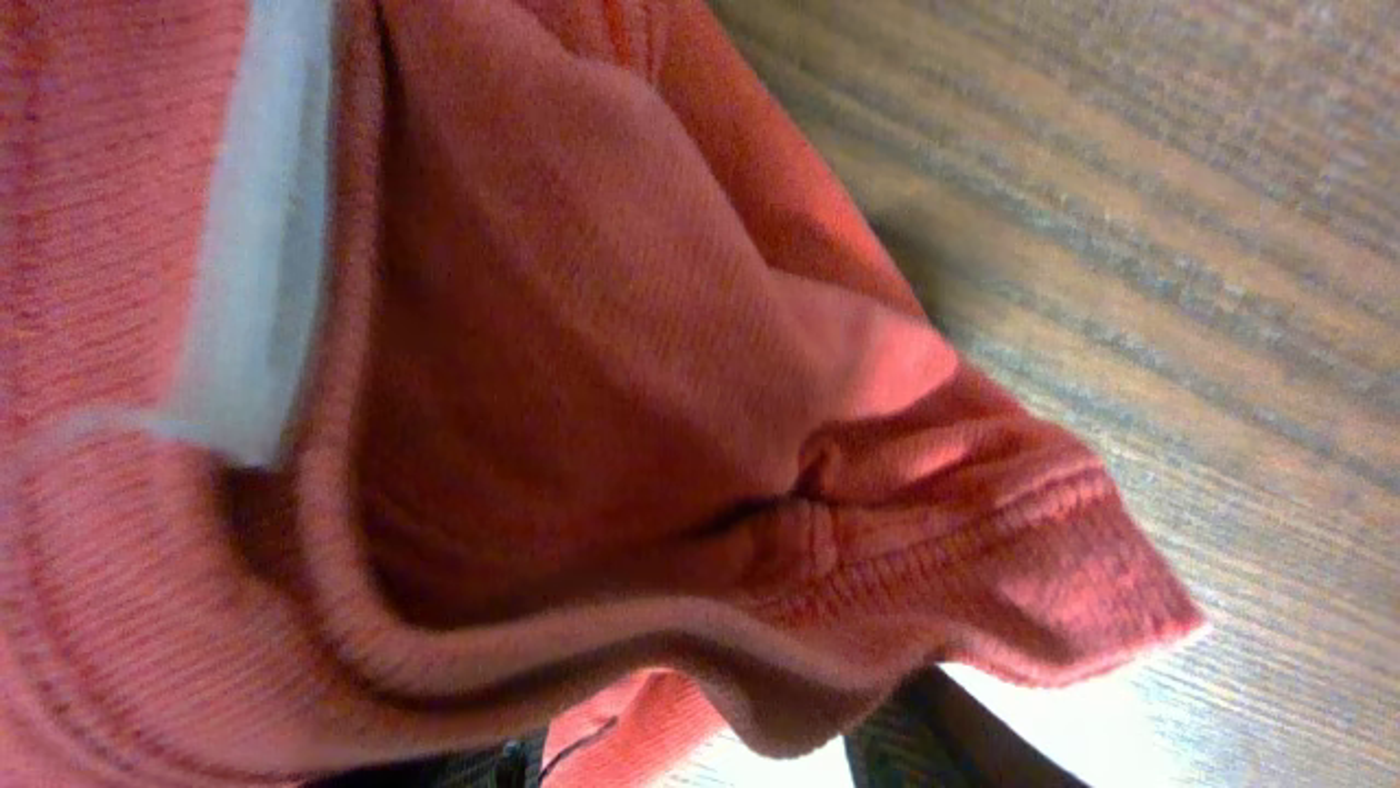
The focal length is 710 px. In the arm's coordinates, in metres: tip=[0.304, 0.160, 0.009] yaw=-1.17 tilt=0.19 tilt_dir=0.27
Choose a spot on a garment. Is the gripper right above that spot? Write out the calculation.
Garment: pixel (663, 500)
Where the gripper would land: (692, 652)
Gap right in the picture ≈ -0.004 m
Gap up in the picture ≈ 0.019 m
Picture right, in the arm's axes = (cos(yaw), sin(yaw)) = (cos(-1.17), sin(-1.17)) = (0.390, -0.921)
Picture up, in the arm's axes = (-sin(yaw), cos(yaw)) = (0.921, 0.390)
Move = gap right × picture right + gap up × picture up = -0.004 × (0.390, -0.921) + 0.019 × (0.921, 0.390) = (0.016, 0.011) m
New position = tip + move = (0.304, 0.160) + (0.016, 0.011) = (0.320, 0.171) m
Distance to move = √(0.016² + 0.011²) = 0.019 m
Lined up (within 0.02 m)? 0.019 < 0.02, so yes
